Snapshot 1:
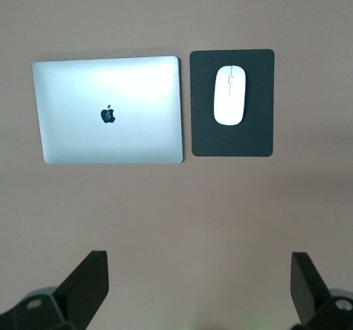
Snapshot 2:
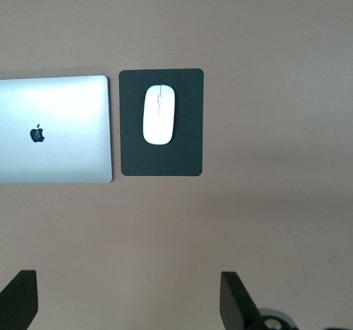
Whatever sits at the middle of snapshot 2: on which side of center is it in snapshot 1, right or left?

right

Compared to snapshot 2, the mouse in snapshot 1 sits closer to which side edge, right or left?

right

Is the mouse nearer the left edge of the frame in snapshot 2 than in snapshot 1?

yes

